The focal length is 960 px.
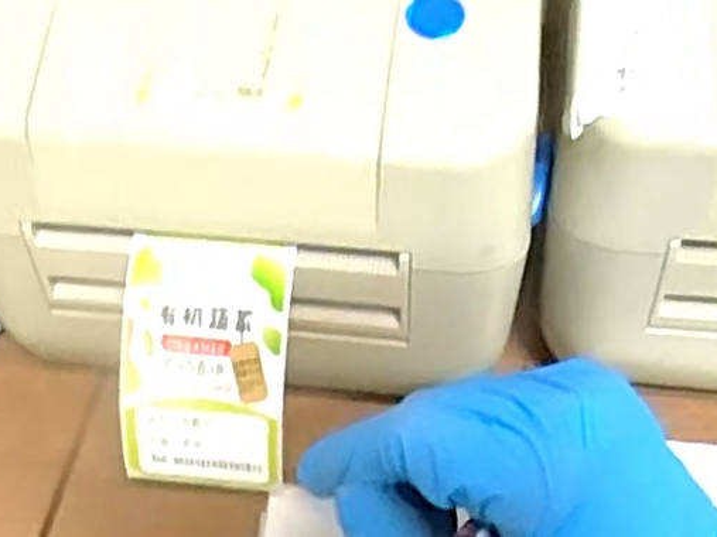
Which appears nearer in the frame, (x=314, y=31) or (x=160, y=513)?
(x=314, y=31)

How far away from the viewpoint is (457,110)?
282 mm

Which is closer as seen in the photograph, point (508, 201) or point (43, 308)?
point (508, 201)

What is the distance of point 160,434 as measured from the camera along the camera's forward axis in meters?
0.314

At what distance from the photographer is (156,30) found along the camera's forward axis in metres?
0.299

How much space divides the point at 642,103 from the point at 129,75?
0.155 metres

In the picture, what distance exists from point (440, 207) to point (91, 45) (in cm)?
12.0

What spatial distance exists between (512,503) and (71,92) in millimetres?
179

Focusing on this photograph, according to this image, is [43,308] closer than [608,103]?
No

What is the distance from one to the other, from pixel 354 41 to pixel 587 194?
0.087 m

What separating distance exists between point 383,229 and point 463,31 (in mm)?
64

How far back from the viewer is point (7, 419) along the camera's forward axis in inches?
14.66

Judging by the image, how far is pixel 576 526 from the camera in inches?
9.11

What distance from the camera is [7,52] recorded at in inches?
11.76

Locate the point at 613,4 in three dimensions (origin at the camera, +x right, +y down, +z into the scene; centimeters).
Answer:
(8.0, -8.3, 29.8)

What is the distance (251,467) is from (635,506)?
12.7cm

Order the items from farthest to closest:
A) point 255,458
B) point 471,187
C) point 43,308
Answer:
point 43,308
point 255,458
point 471,187

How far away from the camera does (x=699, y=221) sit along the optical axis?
293mm

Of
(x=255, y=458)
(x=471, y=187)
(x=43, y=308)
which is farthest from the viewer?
(x=43, y=308)

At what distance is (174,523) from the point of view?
13.30 inches

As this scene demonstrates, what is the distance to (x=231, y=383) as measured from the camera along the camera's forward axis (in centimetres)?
30.5

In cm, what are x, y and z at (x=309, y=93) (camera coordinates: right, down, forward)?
(-1.5, -5.2, 28.4)

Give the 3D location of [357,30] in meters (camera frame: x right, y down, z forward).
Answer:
(0.000, -0.072, 0.290)
